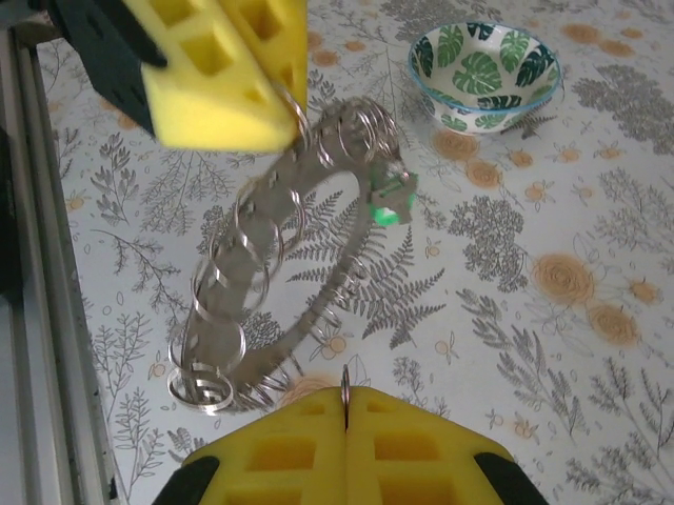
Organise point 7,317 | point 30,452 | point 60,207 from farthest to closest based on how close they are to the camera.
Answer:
point 60,207 → point 7,317 → point 30,452

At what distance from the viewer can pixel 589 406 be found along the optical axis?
0.242 meters

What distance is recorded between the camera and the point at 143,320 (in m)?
0.278

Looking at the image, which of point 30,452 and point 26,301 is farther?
point 26,301

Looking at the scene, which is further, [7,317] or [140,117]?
[7,317]

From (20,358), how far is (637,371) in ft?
1.294

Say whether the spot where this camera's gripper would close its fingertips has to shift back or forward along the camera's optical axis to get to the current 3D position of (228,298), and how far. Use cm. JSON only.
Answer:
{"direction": "forward", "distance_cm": 3.3}

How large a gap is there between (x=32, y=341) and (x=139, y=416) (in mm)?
98

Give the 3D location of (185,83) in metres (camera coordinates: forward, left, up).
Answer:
(0.094, 0.036, 0.039)

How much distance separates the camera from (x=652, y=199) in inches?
12.77

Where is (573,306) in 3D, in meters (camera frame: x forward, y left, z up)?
(0.277, -0.158, -0.037)

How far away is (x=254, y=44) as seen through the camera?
0.339 ft

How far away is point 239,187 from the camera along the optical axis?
1.114ft

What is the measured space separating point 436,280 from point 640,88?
1.014 feet

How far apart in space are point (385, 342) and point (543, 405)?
0.100 metres

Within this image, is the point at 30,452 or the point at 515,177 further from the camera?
the point at 515,177

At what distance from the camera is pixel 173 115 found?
0.330ft

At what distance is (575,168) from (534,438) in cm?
22.6

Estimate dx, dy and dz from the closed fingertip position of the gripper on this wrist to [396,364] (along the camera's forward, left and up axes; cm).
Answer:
(16.5, -3.4, -3.5)

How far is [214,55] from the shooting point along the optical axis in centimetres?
10.4

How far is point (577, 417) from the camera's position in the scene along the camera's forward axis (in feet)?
0.784

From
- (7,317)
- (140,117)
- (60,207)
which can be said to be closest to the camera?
(140,117)

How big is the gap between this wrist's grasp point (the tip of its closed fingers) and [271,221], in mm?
58

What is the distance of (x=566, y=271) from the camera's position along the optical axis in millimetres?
291

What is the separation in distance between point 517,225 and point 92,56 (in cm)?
29.1

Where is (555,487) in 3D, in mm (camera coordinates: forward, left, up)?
(220, -117, -128)

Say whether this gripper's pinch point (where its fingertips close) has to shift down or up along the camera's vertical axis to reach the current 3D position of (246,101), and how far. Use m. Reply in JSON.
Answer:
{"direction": "up", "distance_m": 0.073}
